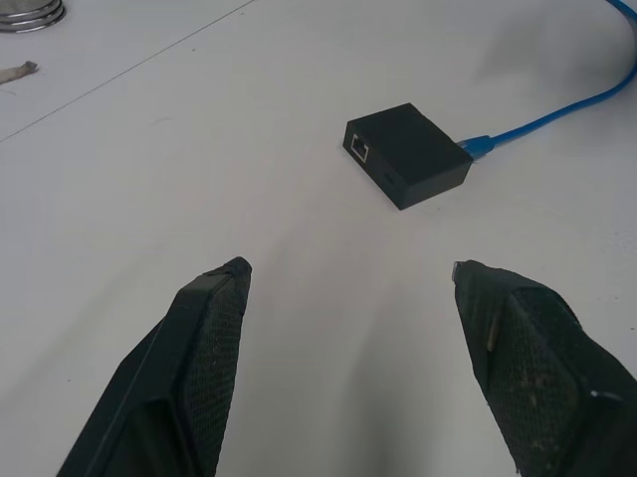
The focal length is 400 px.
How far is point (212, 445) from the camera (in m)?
0.072
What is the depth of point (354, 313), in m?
0.163
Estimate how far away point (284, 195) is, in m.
0.204
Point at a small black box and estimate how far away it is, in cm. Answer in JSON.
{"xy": [410, 158], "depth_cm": 20.1}
